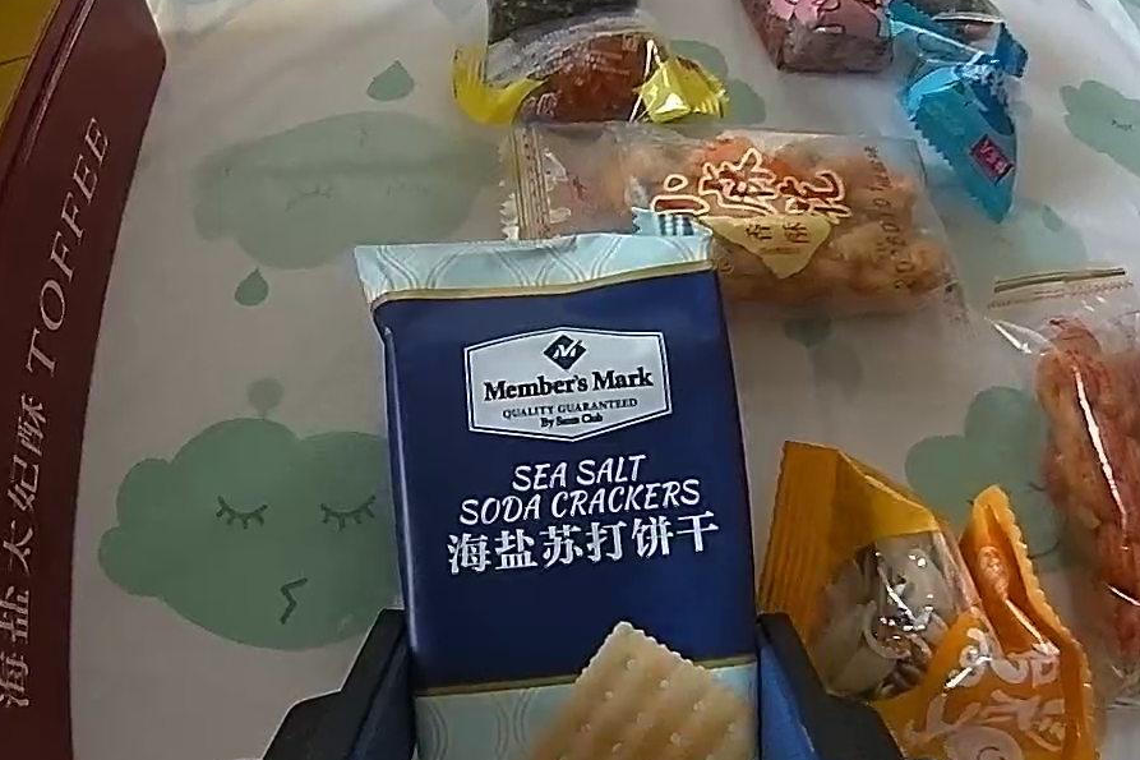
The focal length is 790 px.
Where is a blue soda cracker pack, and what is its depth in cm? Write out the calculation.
Pixel: (559, 378)
Edges: (408, 618), (753, 577)
Size in the image = √((753 - 408)² + (618 - 577)²) = 347 px
Actual size ≈ 5.2 cm
Depth = focal length · actual size / size in the image = 790 · 5.2 / 347 = 11.8 cm
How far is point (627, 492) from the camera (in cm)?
11.7
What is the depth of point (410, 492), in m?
0.12
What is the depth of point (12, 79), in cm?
16.9
